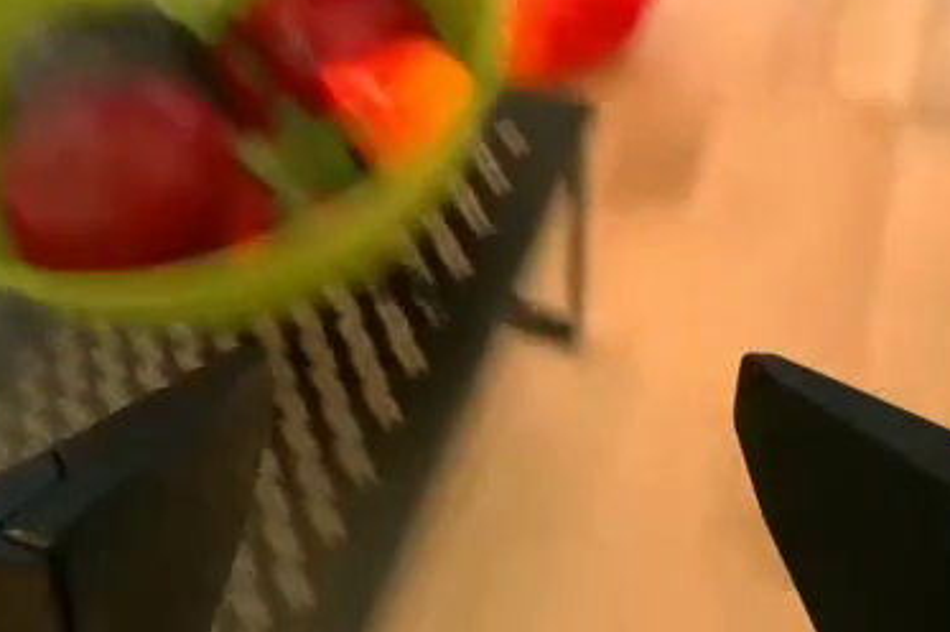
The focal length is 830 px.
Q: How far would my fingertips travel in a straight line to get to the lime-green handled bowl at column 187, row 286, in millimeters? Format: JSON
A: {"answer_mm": 75}
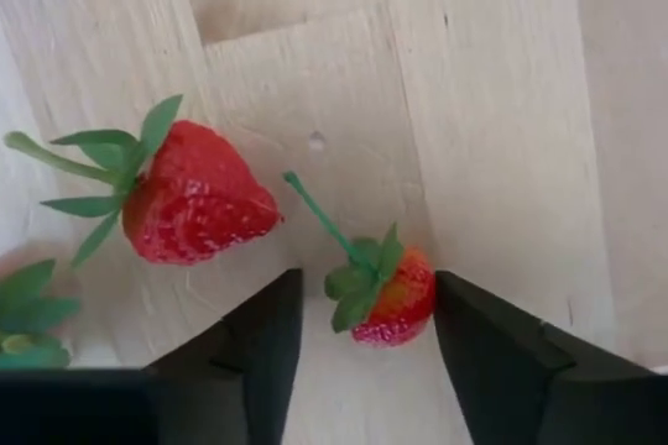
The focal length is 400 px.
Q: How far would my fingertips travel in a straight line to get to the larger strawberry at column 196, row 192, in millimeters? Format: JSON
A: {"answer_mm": 54}
